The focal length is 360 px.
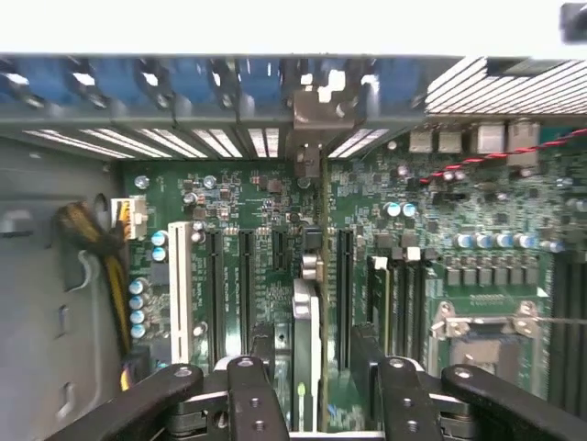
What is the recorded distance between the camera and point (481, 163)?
8.69 inches

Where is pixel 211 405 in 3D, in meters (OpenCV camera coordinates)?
(-0.020, 0.045, 0.090)

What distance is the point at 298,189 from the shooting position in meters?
0.226

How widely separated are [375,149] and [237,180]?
0.290 feet

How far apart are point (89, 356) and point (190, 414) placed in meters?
0.135

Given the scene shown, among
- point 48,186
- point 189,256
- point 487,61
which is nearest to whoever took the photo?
point 487,61

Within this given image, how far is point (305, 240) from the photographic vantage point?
6.95 inches

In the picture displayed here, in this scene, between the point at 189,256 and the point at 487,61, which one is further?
the point at 189,256

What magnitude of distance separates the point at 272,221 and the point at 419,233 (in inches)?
3.70

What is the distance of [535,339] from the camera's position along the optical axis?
23.7cm

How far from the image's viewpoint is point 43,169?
154 millimetres

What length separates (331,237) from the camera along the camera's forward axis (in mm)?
228

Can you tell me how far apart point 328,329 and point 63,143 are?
17.4 cm

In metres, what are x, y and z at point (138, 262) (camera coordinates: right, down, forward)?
(-0.095, 0.023, 0.223)

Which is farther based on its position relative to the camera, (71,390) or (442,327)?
(442,327)

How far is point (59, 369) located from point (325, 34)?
0.181 meters

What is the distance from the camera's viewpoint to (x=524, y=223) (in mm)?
233

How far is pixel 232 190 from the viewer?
8.82 inches

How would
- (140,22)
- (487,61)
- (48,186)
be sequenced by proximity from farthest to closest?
(48,186), (487,61), (140,22)

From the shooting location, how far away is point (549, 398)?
241mm

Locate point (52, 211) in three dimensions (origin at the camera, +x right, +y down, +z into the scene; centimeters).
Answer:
(-10.7, -0.6, 16.0)

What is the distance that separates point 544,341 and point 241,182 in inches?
8.89

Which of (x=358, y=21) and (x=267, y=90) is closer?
(x=358, y=21)
